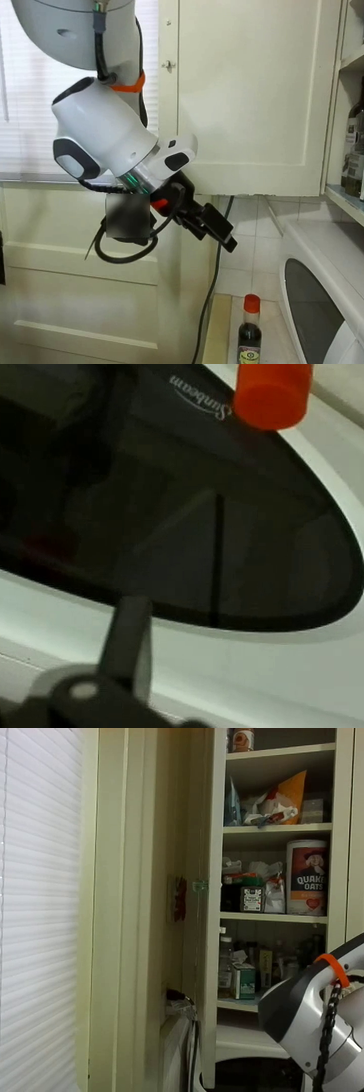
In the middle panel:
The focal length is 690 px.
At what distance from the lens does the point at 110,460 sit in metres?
0.378

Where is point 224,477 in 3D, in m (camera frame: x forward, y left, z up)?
(0.416, -0.026, 0.042)

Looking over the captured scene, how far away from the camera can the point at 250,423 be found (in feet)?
0.950

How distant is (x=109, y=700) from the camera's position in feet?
0.370

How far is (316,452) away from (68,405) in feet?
0.536

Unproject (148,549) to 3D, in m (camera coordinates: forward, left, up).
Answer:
(0.373, 0.018, -0.002)

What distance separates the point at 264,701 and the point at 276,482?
14.1cm

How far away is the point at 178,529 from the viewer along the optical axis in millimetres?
388

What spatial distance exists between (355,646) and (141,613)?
0.298m

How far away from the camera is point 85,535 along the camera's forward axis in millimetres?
354

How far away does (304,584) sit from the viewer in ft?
1.380

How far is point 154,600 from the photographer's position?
35.9 centimetres

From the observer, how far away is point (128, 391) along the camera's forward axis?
0.394 metres

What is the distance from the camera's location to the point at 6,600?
306 millimetres

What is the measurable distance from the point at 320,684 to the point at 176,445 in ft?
0.525

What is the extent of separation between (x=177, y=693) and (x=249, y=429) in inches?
6.99

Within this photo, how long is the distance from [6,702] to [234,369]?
0.795 ft

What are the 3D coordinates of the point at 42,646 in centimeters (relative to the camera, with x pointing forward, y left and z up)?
(31.2, 6.2, -4.5)
